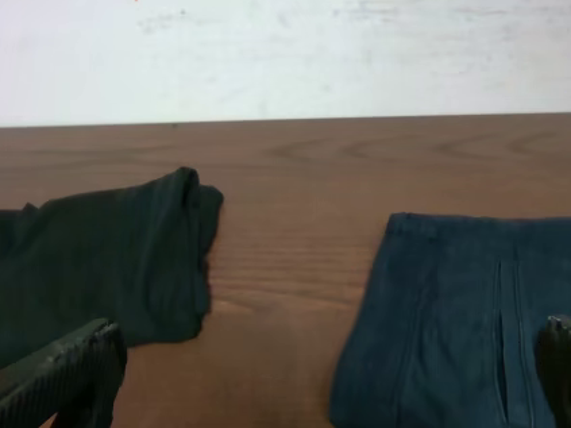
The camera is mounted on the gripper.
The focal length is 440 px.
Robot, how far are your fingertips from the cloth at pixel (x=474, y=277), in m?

0.268 metres

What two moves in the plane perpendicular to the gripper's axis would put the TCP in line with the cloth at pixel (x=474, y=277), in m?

0.108 metres to the right, then 0.139 metres down

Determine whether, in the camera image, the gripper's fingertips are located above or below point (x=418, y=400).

above

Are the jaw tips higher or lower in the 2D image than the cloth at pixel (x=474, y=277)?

lower

